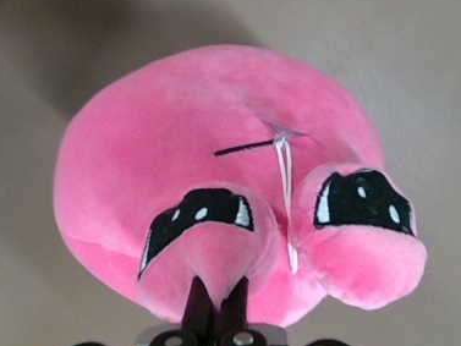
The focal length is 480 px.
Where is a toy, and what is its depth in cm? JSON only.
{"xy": [225, 164], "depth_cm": 23.4}
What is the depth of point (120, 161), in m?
0.246
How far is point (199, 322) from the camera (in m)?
0.130
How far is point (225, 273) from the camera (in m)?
0.162
